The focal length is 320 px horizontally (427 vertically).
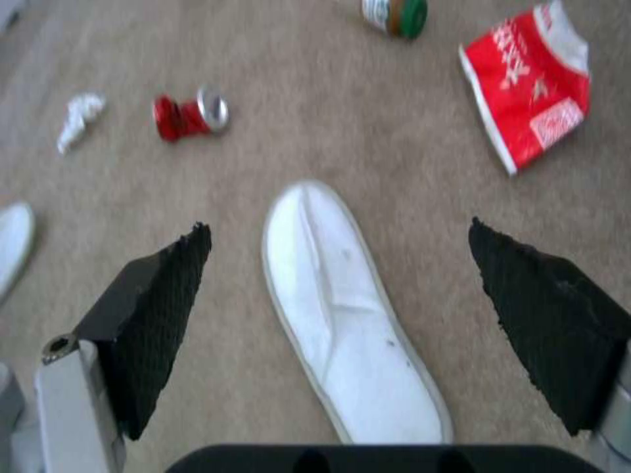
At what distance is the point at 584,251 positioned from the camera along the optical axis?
1.028 feet

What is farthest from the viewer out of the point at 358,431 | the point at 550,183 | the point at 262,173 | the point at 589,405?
the point at 262,173

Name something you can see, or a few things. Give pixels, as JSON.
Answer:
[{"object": "white slipper", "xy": [348, 316]}]

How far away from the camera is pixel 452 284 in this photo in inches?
13.55

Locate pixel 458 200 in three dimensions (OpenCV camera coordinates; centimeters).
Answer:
(16.4, -3.2, 36.9)

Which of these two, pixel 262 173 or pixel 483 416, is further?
pixel 262 173

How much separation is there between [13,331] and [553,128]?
2.551 feet

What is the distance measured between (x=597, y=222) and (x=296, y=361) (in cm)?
32.5

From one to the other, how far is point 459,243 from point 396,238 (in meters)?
0.070

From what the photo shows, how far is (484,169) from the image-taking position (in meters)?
0.371

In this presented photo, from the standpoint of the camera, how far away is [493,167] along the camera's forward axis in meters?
0.368

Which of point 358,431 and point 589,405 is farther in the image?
point 358,431

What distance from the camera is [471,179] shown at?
0.371 m

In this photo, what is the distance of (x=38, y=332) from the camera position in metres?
0.493

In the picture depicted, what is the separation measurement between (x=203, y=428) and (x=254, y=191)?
9.40 inches

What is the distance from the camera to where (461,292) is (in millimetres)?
339

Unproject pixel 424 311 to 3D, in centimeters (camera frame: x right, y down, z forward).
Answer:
(11.5, 5.9, 34.2)

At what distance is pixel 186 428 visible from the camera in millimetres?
361
